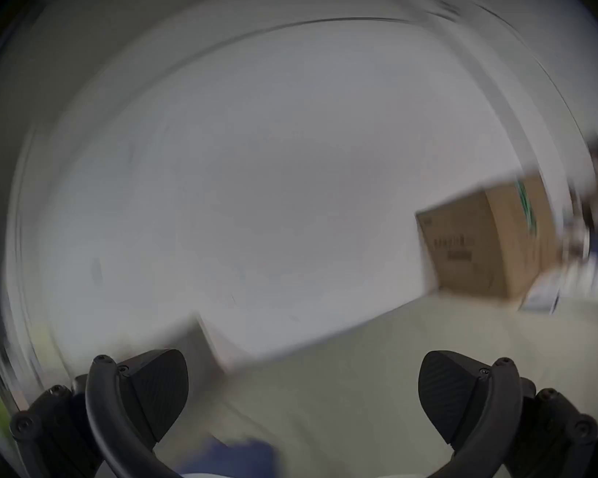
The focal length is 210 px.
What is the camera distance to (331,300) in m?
1.153

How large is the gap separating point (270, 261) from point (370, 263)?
0.588m

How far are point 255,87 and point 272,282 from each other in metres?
1.419

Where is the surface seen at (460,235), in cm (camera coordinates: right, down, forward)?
(74.7, -2.7, 77.0)

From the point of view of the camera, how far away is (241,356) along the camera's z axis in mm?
1162

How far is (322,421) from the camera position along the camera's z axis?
0.425 meters

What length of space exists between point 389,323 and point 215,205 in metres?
1.222

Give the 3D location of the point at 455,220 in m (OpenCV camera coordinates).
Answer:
(0.726, -0.098, 0.787)

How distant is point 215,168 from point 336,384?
1.368m

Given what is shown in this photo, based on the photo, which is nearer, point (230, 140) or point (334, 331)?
point (334, 331)

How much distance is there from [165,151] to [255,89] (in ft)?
2.731

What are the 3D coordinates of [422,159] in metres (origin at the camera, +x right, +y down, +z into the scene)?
(0.822, -0.544, 1.170)

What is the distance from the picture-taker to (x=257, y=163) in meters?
1.247

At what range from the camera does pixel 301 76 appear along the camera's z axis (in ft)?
4.151

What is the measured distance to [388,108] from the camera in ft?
3.950

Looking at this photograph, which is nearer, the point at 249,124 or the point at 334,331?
the point at 334,331

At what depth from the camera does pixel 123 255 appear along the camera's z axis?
4.194 ft

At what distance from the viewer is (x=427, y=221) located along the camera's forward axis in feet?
3.450

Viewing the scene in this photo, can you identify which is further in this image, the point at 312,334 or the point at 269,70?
the point at 269,70

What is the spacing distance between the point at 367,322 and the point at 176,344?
103.8 cm

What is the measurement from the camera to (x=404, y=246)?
114.8 centimetres
